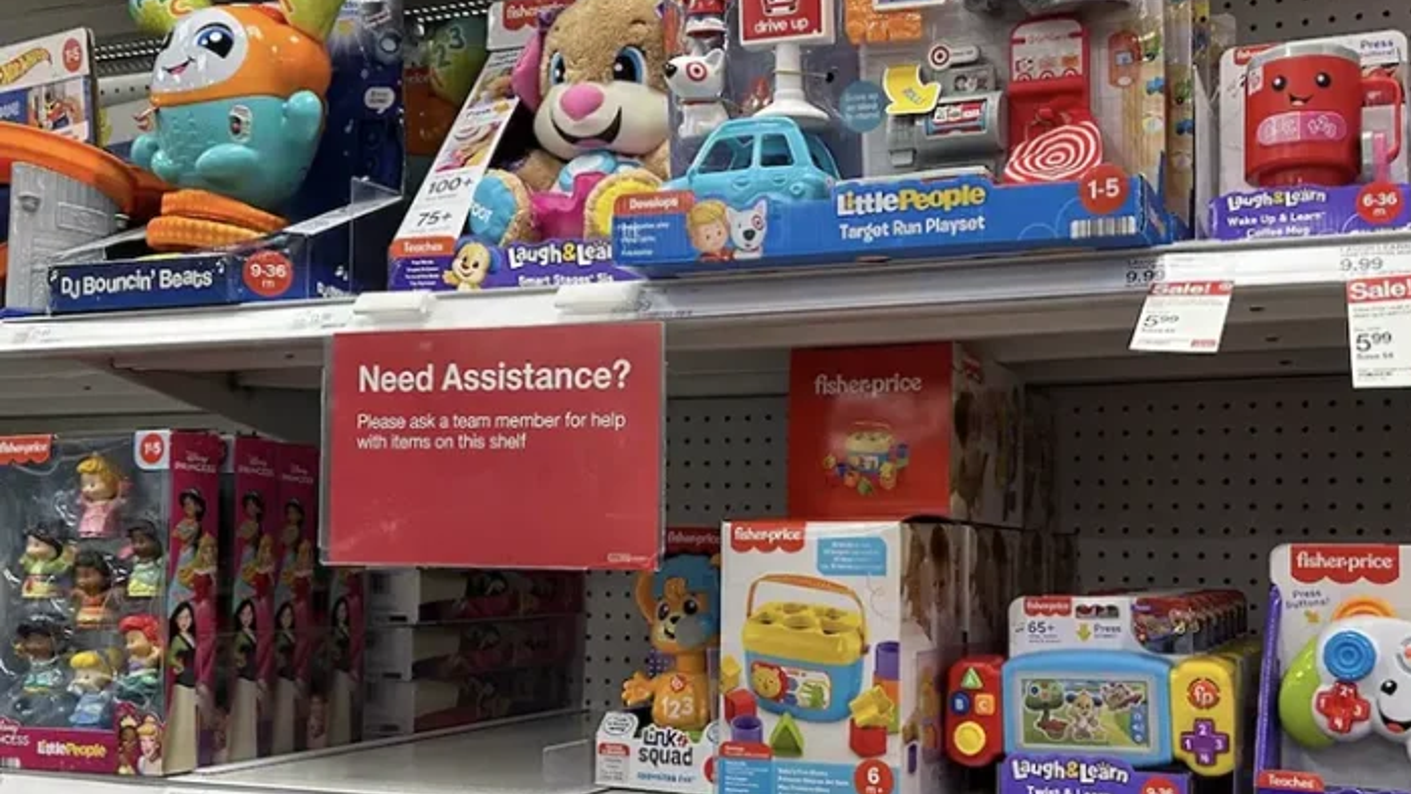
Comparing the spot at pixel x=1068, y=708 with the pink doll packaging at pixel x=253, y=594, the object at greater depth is the pink doll packaging at pixel x=253, y=594.
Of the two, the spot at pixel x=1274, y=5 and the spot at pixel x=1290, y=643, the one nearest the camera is the spot at pixel x=1290, y=643.
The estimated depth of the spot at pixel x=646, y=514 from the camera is 5 ft.
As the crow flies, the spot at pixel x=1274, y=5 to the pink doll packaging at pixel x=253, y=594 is 3 ft.
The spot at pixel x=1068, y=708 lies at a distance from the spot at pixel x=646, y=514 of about 1 ft.
